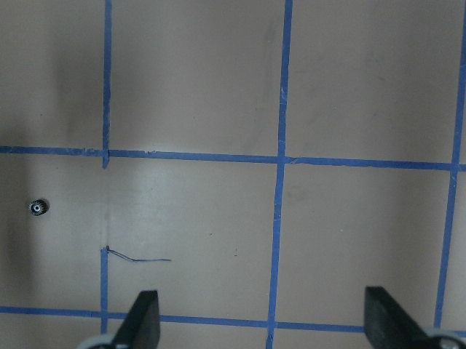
Which way is the small black toothed gear @ x=39, y=206 from the gripper, left or right?
A) left B) right
=> A
How far must the end effector move forward until its tips are level with the small black toothed gear @ x=39, y=206?
A) 22 centimetres B) 32 centimetres
=> B
